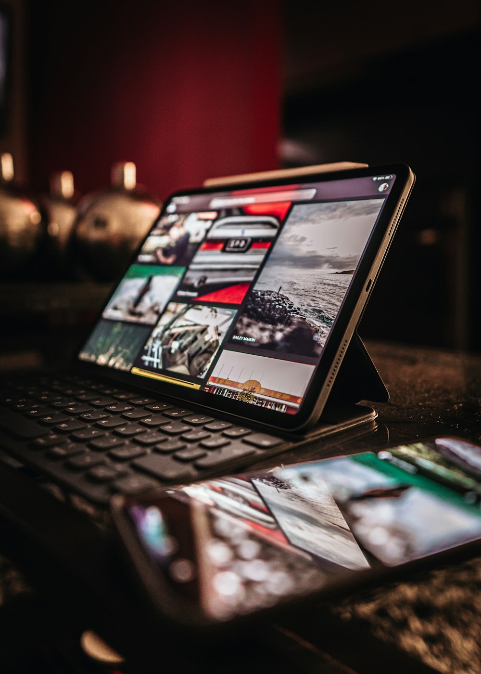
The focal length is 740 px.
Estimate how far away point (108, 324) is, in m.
0.631
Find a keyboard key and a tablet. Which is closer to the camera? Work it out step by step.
Keyboard key: at (164, 468), depth: about 39.0 cm
Tablet: at (252, 294), depth: about 53.2 cm
Comparison: 39.0 < 53.2
Closer to the camera: keyboard key
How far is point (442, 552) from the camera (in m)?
0.334
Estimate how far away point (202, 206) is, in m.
0.632
